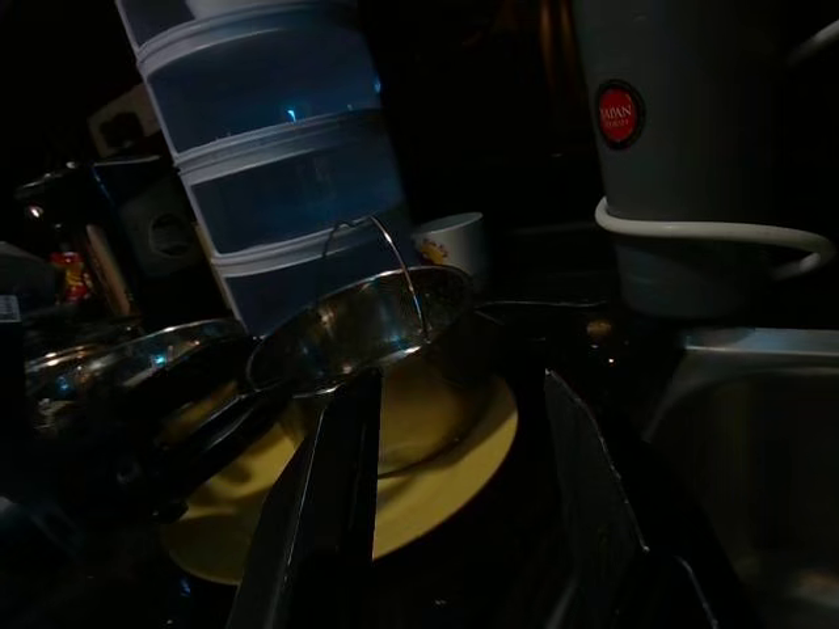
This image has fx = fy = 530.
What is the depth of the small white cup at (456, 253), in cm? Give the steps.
Physical size ≈ 6.6 cm
Edges: (427, 259), (486, 249)
Apparent size = sqrt((486 - 427)^2 + (259 - 249)^2) = 60 px
Depth = focal length * physical size / apparent size = 530 * 6.6 / 60 = 58.3 cm
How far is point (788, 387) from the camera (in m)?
0.350
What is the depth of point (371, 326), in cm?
39.2
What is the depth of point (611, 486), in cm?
7.7
